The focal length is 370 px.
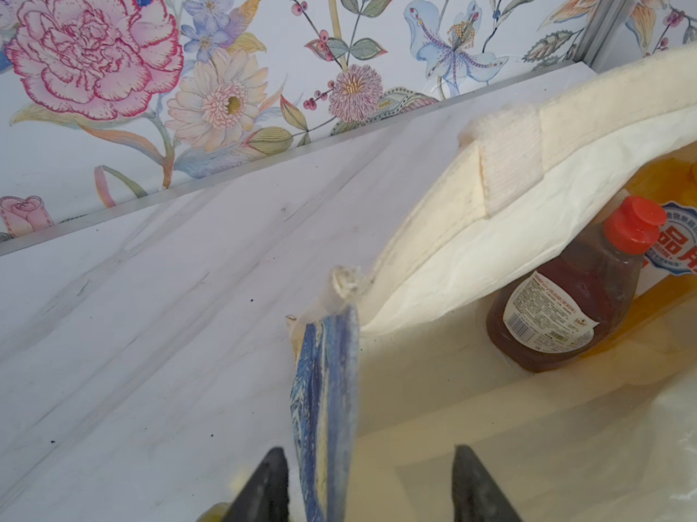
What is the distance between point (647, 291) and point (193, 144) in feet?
1.668

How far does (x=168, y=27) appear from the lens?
0.389 meters

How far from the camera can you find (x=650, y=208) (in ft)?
0.717

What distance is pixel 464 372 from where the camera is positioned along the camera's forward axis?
367 mm

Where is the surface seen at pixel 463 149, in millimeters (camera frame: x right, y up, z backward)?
(50, 45, -157)

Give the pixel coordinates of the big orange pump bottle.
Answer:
[694, 246]

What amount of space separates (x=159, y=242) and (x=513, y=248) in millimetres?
416

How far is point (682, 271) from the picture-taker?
9.28 inches

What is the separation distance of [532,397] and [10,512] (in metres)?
0.466

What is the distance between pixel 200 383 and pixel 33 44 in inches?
13.07

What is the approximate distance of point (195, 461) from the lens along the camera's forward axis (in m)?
0.343

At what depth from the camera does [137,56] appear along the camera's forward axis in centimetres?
39.6

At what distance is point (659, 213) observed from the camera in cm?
21.7

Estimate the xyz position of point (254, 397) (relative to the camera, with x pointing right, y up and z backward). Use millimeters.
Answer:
(-91, -125, -370)

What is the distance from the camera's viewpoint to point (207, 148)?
50.4 cm

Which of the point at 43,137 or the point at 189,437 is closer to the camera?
the point at 189,437

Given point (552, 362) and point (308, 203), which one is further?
point (308, 203)

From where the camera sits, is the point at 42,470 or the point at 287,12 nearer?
the point at 42,470
